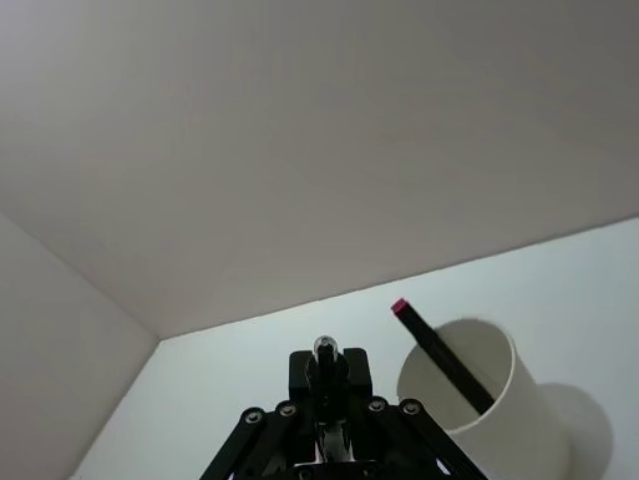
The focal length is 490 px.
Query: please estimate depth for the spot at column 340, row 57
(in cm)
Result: 43.2 cm
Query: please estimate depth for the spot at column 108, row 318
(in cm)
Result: 94.3 cm
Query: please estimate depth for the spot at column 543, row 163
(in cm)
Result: 45.0 cm
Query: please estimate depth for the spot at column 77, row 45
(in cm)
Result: 51.6 cm
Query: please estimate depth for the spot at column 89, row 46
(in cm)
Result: 51.2 cm
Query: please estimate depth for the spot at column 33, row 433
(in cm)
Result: 83.2 cm
